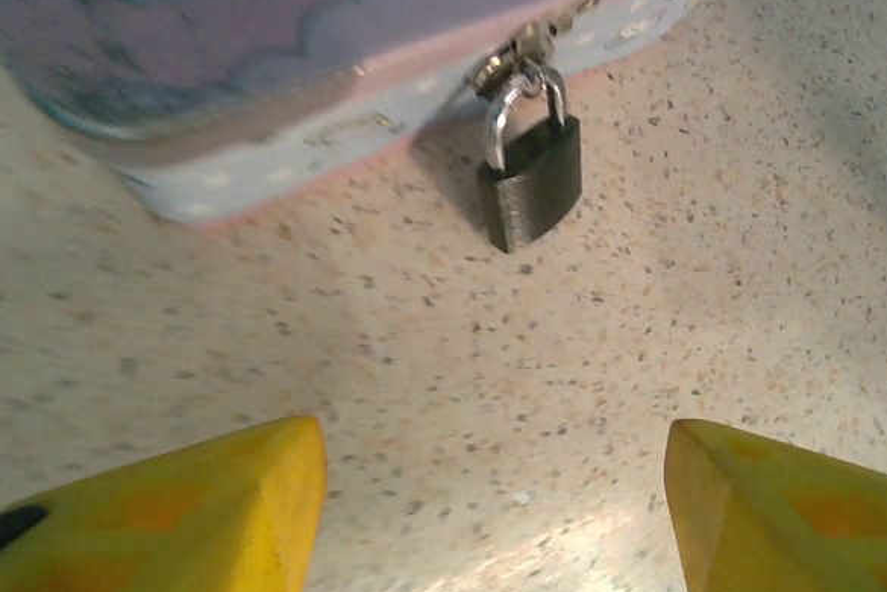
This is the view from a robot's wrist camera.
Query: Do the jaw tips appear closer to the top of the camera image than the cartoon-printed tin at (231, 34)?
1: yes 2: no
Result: 2
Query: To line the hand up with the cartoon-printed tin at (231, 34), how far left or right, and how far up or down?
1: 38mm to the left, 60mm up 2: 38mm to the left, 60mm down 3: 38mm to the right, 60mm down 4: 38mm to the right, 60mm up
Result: 1
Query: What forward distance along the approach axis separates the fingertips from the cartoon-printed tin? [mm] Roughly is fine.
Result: 21mm
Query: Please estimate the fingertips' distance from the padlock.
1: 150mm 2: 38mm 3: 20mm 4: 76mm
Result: 4
